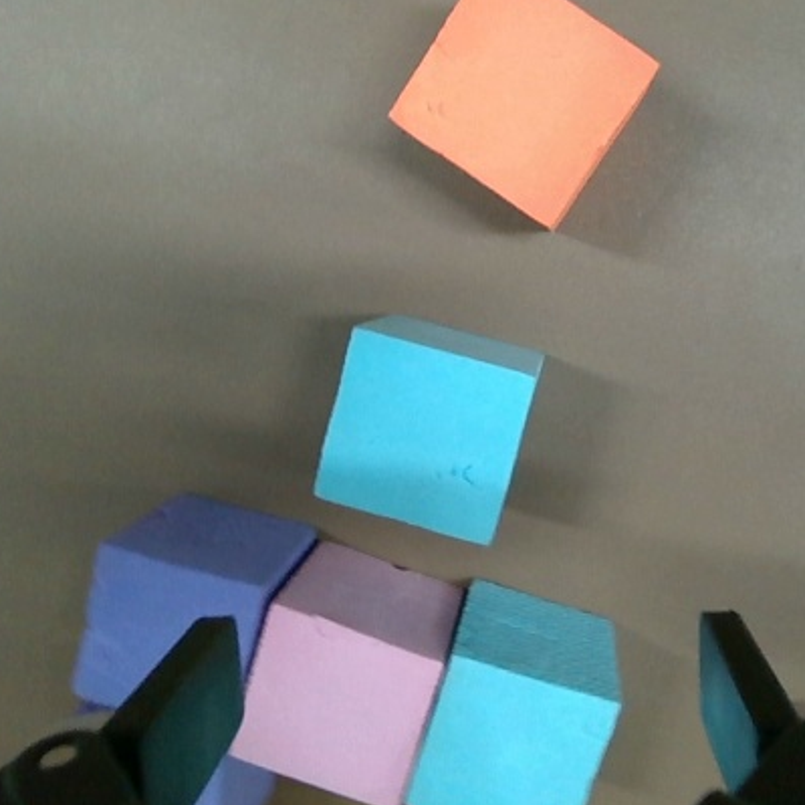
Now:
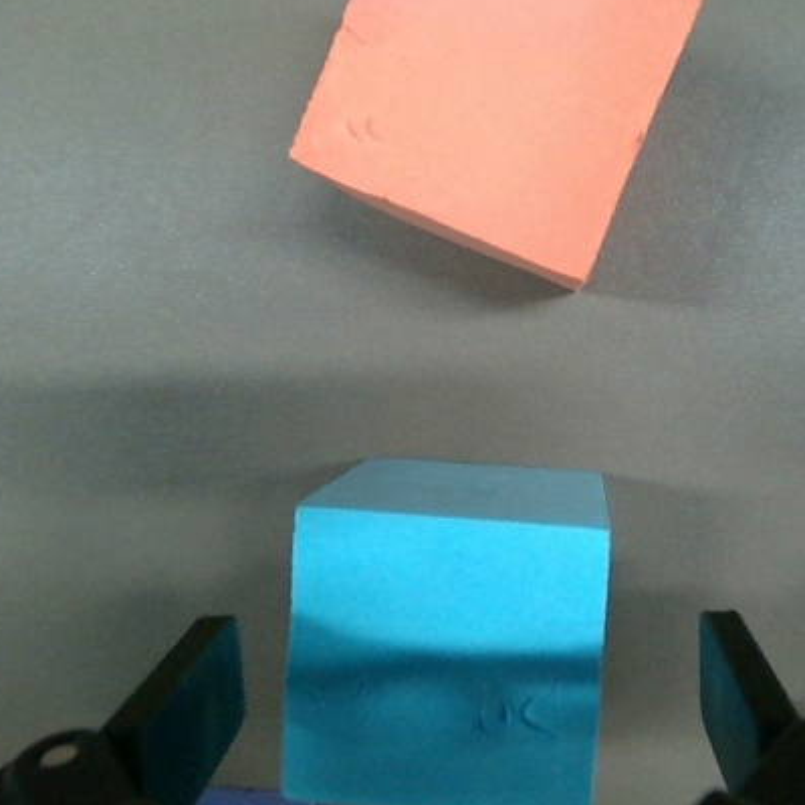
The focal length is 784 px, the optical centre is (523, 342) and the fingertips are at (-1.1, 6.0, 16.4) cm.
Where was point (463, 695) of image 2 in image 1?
[431, 456]
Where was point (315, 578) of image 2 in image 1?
[358, 371]
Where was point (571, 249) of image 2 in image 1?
[548, 209]
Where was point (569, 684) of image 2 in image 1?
[494, 461]
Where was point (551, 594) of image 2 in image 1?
[494, 407]
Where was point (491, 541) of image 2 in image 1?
[466, 370]
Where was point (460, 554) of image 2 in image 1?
[446, 375]
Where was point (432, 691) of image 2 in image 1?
[414, 450]
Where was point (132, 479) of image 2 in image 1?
[228, 297]
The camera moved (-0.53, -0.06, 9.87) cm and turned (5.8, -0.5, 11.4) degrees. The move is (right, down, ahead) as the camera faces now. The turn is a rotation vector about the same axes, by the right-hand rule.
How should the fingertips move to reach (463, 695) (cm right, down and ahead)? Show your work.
In image 1: (431, 456)
Lens distortion: small
With the camera's turn undone = (431, 456) rotated by (-5.8, 0.5, -11.4) degrees = (469, 554)
Disparity in y = 554 - 695 = -141 px
Pixels from centre = 554 - 342 = 212 px
Depth = (focal length * move down - pixels from centre * move ahead) / disparity = (784 * (-0.06) - 212 * 9.87) / (-141) = (-47.04 - 2092.44) / (-141) = -2139.48 / (-141) = 15.2 cm
Right of the camera = (x - centre x) * depth / focal length = (463 - 523) * 15.2 / 784 = -1.2 cm
Down from the camera = (y - centre y) * depth / focal length = (695 - 342) * 15.2 / 784 = 6.8 cm
From the fingertips = (right, down, depth) - fingertips = (-1.2, 6.8, 15.2) - (-1.1, 6.0, 16.4) = (-0.1, 0.8, -1.2) cm
Is that point where the fingertips would close? yes
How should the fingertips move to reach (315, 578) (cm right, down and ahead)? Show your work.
In image 1: (358, 371)
Lens distortion: small
With the camera's turn undone = (358, 371) rotated by (-5.8, 0.5, -11.4) degrees = (380, 482)
Disparity in y = 482 - 578 = -96 px
Pixels from centre = 482 - 342 = 140 px
Depth = (focal length * move down - pixels from centre * move ahead) / disparity = (784 * (-0.06) - 140 * 9.87) / (-96) = (-47.04 - 1381.8) / (-96) = -1428.84 / (-96) = 14.9 cm
Right of the camera = (x - centre x) * depth / focal length = (315 - 523) * 14.9 / 784 = -4.0 cm
Down from the camera = (y - centre y) * depth / focal length = (578 - 342) * 14.9 / 784 = 4.5 cm
From the fingertips = (right, down, depth) - fingertips = (-4.0, 4.5, 14.9) - (-1.1, 6.0, 16.4) = (-2.9, -1.5, -1.5) cm
Is that point where the fingertips would close? maybe
